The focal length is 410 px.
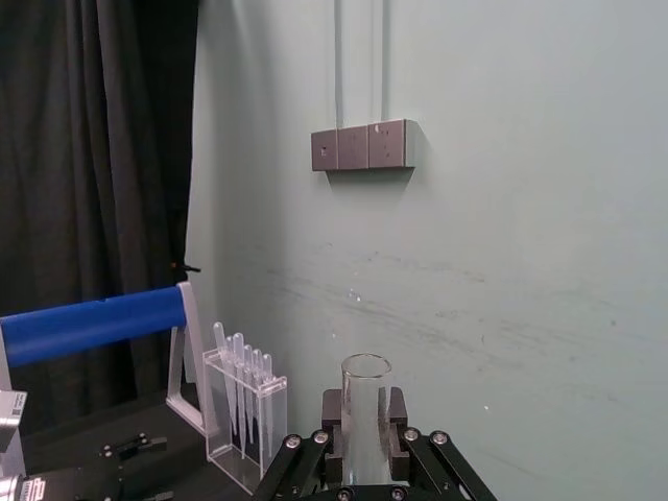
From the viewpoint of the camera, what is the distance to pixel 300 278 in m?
1.091

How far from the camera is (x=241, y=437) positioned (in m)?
0.651

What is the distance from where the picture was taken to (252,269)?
125.9 cm

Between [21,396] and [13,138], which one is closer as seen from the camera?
[21,396]

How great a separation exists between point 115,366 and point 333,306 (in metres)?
0.613

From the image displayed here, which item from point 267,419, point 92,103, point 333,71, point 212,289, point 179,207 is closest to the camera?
point 267,419

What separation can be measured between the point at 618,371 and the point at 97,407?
1184 millimetres

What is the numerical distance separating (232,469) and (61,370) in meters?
0.714

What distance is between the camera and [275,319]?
1.198 metres

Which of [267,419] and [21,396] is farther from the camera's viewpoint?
[267,419]

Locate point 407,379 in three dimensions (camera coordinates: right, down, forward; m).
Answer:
(0.146, 0.257, 0.860)

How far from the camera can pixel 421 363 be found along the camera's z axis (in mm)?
829

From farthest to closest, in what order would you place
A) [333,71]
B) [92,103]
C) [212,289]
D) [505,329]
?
[212,289] → [92,103] → [333,71] → [505,329]

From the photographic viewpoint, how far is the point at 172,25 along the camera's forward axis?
1244 mm

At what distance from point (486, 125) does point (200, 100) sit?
1.035m

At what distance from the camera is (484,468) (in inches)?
29.64

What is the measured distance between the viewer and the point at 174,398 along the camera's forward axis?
0.846 metres

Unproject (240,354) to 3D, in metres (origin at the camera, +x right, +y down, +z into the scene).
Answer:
(-0.146, 0.146, 0.615)

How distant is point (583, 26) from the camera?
563mm

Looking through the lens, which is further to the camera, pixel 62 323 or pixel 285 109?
pixel 285 109

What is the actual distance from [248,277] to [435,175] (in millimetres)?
726

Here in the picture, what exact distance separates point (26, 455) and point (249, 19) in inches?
43.98

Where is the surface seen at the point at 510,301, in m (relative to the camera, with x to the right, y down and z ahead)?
(0.287, 0.073, 0.679)
